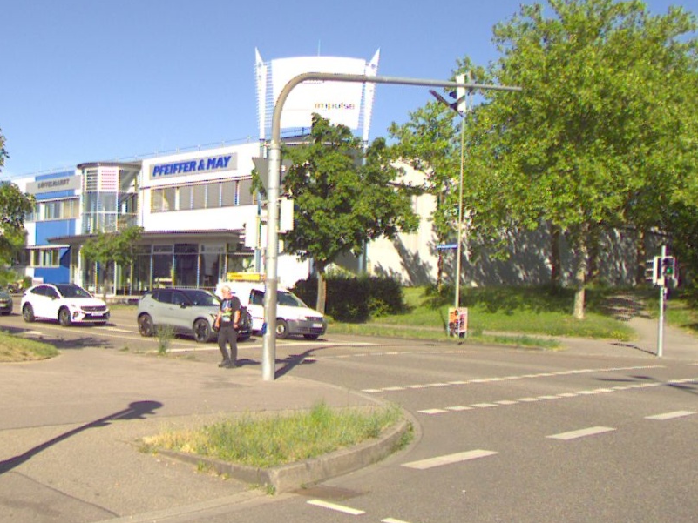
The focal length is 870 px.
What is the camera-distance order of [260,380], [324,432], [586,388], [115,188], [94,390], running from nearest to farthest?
[324,432] < [94,390] < [260,380] < [586,388] < [115,188]

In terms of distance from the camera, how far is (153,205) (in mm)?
62666

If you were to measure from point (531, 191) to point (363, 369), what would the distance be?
74.8 ft

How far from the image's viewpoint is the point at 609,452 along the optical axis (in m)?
9.72

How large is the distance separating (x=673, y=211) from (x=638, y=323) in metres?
10.1

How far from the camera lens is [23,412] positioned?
30.5 feet

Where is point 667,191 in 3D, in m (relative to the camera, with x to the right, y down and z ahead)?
(13.62, -2.88, 42.70)

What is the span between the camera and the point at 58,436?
26.5 feet

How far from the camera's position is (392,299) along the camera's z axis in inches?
1818

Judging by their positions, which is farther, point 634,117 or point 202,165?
point 202,165

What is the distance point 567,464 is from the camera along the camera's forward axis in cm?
888

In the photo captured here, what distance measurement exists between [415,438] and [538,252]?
67690 mm

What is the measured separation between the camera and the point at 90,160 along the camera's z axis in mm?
62474

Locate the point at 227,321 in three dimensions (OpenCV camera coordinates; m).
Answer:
(-2.54, 1.21, 18.05)

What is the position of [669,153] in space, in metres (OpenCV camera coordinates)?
(11.80, -3.87, 36.80)

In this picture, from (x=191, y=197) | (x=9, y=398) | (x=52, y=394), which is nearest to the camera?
(x=9, y=398)

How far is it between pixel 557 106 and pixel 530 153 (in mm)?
2315

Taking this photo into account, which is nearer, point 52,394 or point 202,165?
point 52,394

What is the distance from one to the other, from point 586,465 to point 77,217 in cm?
6473

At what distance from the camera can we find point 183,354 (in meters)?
19.4

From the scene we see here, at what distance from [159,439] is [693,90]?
48.0m

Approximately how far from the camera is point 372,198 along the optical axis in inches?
1635

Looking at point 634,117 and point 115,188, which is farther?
point 115,188
